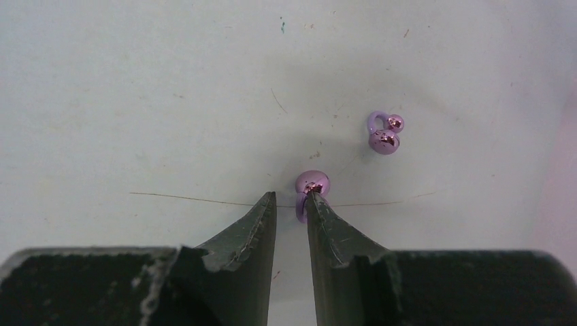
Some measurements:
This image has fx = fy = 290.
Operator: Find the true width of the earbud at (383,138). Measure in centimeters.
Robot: ~2 cm
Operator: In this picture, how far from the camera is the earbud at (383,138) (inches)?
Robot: ~7 in
